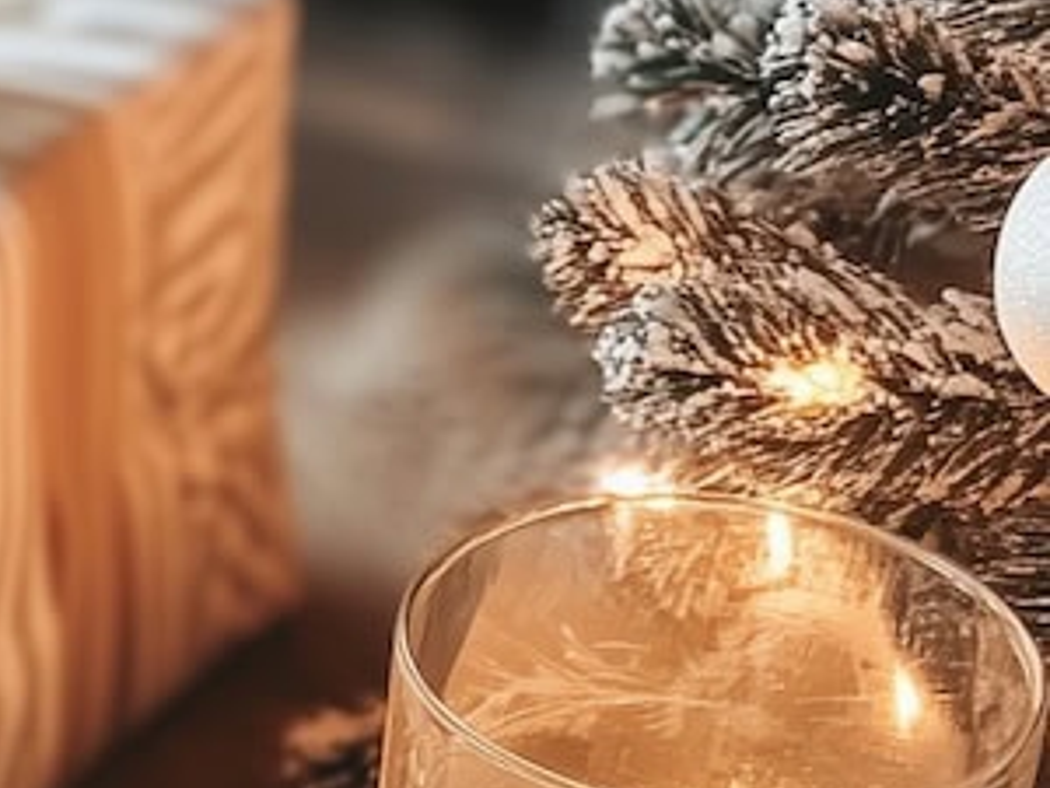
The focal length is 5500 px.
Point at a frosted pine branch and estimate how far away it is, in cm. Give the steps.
Position in the image: (691, 243)
Edges: (537, 222), (908, 292)
Size in the image = √((908 − 537)² + (292 − 222)²) = 378 px
Real size ≈ 5.5 cm
Distance from the camera = focal length × real size / size in the image = 5500 × 5.5 / 378 = 80.0 cm
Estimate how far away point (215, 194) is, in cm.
100.0
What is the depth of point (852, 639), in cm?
79.8
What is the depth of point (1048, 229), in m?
0.73
